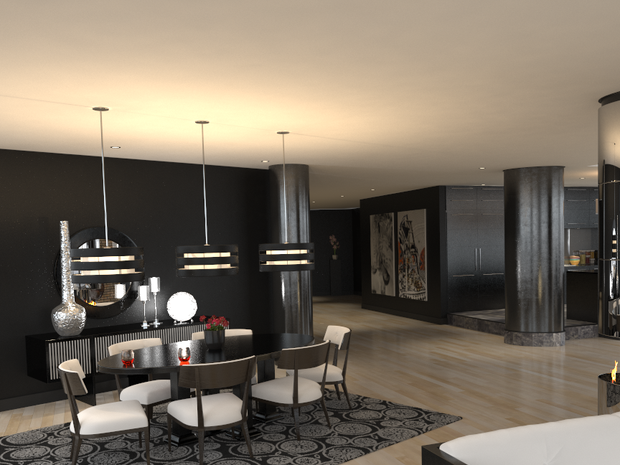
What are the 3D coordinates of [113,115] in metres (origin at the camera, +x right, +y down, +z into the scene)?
(-1.58, -0.93, 5.23)

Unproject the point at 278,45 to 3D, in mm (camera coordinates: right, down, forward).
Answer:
(-170, -1000, 3502)

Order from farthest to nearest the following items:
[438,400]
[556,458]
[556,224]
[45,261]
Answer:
[556,224] > [45,261] > [438,400] > [556,458]

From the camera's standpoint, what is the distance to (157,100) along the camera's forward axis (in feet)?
15.5

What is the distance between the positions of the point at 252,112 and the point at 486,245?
860 cm

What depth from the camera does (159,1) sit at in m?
2.85

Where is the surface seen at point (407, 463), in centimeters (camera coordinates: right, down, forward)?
(73, 173, 461)

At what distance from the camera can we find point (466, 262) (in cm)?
1254

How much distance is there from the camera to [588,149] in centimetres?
785

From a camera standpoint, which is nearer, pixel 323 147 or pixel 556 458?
pixel 556 458

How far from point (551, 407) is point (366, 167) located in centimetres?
438

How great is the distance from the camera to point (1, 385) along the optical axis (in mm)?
6603

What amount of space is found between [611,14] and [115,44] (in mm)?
2499

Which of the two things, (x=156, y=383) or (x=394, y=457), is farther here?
(x=156, y=383)

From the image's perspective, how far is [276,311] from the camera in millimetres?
8608

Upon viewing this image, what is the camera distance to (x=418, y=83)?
439cm

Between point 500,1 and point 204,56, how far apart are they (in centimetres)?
163

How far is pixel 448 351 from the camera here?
936 centimetres

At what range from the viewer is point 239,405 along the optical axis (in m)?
4.90

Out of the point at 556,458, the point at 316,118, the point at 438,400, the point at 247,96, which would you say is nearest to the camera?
the point at 556,458

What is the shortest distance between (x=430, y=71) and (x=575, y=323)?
7.66 m

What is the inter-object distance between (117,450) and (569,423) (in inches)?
146

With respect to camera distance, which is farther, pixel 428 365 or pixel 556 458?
pixel 428 365
